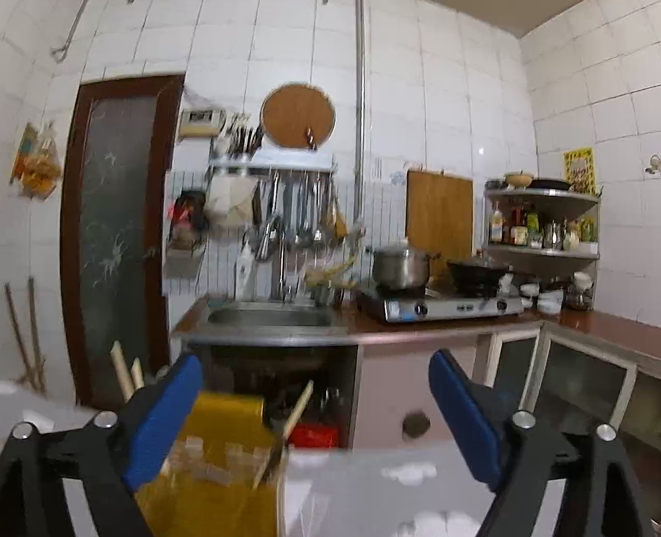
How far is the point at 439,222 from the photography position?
5.544 feet

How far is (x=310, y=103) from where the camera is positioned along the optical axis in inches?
58.25

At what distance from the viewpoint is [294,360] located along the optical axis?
3.620ft

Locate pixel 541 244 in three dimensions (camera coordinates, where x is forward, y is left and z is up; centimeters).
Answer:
(155.0, -118.1, 12.5)

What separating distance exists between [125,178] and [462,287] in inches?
67.49

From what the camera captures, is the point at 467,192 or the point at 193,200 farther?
the point at 467,192

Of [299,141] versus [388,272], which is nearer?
[388,272]

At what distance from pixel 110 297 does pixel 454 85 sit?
2.302 meters

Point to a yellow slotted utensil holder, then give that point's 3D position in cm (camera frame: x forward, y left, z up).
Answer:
(217, 492), at (21.4, 9.2, -18.8)

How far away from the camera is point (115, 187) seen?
4.401 feet

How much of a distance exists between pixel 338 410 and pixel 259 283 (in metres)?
0.684

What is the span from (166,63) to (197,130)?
475mm

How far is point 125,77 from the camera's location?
1.258 meters

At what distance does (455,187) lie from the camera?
5.581 ft

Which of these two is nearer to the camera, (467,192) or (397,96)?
(397,96)

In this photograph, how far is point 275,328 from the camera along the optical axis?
1.086 m

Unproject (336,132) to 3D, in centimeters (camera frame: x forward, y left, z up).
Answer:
(154.4, -3.6, 68.2)

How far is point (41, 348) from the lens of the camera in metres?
1.283
